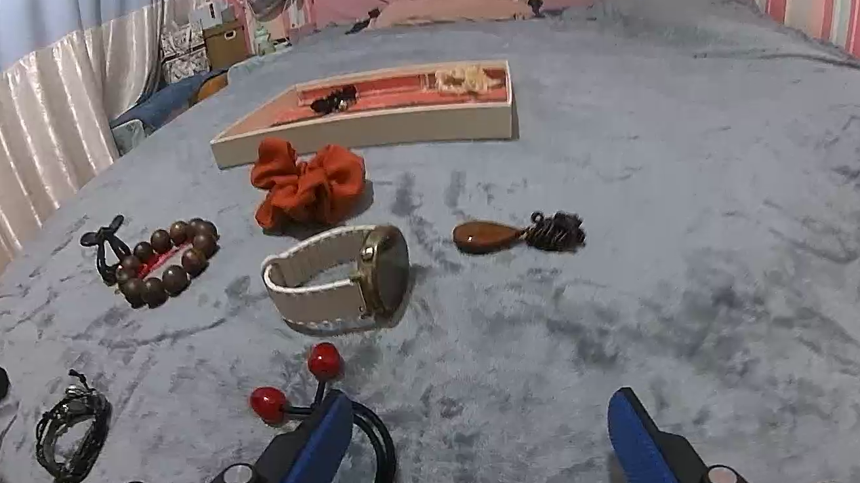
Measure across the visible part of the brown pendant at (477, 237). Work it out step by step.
True span ~ 4.0 cm
Edges: (452, 237), (521, 237)
Apparent span = 521 - 452 = 69 px
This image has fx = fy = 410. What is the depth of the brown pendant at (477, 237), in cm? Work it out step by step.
Distance from the camera = focal length * true span / apparent span = 410 * 4.0 / 69 = 23.8 cm
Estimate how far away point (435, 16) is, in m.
1.38
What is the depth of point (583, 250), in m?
0.23
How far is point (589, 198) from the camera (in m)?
0.27
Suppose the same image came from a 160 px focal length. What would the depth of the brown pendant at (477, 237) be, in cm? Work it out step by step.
Distance from the camera = focal length * true span / apparent span = 160 * 4.0 / 69 = 9.3 cm
